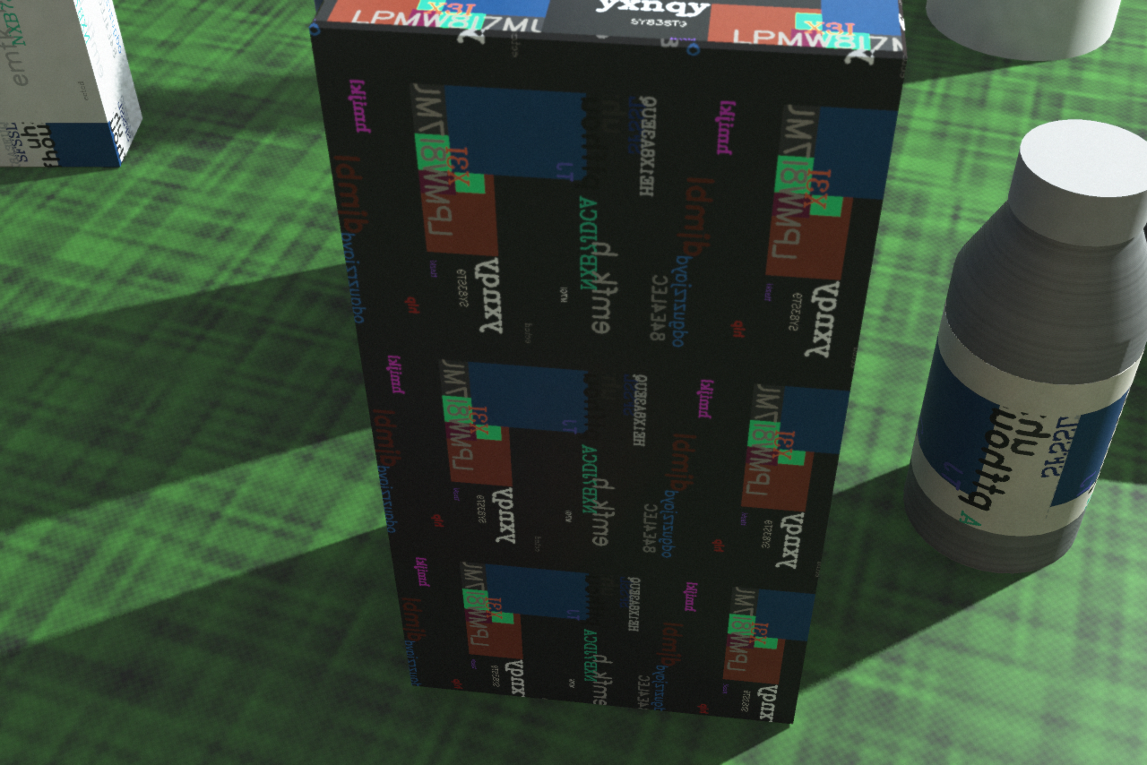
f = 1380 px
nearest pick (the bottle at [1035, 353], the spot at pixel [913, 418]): The bottle at [1035, 353].
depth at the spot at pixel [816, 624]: 35.0 centimeters.
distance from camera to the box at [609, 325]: 25.0 centimeters.
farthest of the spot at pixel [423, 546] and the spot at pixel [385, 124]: The spot at pixel [423, 546].
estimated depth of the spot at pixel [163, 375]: 42.1 centimeters.
